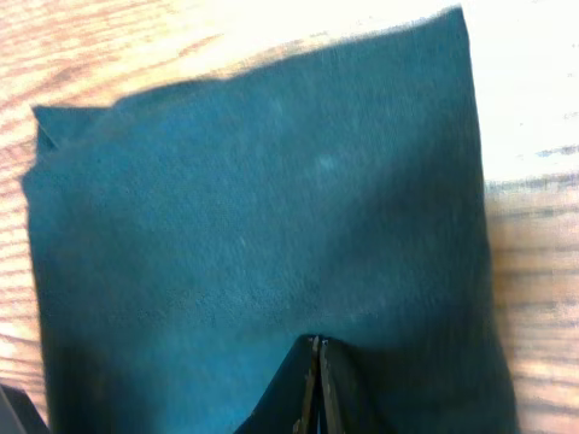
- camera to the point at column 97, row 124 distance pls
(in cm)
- Around 17.7 centimetres.
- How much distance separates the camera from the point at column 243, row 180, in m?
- The camera is 0.147 metres from the point at column 243, row 180.
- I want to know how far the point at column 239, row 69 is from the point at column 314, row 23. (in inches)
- Around 1.3 inches.
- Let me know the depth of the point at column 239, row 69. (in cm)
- The depth is 15.1 centimetres.
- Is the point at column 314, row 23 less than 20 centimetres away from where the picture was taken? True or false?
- True
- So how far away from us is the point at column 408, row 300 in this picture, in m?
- About 0.123 metres from the camera.
